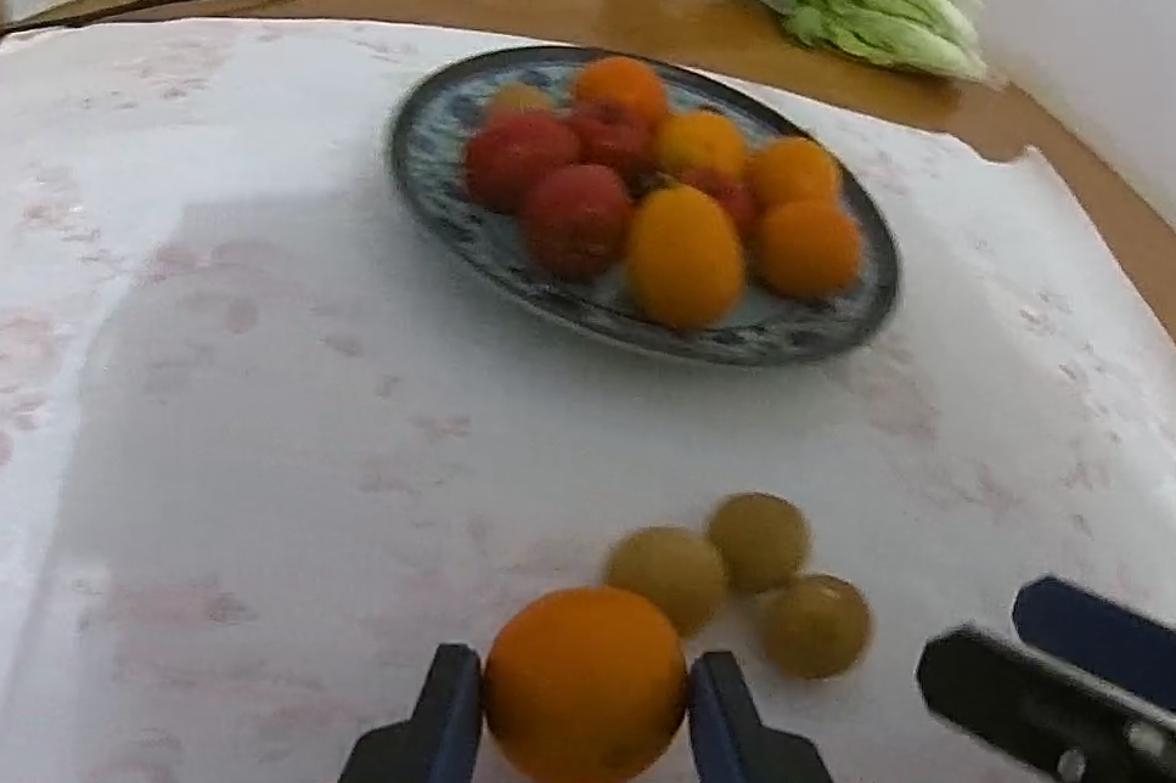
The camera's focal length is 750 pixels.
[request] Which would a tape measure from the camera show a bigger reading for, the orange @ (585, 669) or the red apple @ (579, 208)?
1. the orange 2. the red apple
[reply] 2
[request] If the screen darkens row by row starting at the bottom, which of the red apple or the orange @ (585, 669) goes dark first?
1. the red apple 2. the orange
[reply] 2
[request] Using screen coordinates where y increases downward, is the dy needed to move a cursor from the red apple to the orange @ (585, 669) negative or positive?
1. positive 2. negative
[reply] 1
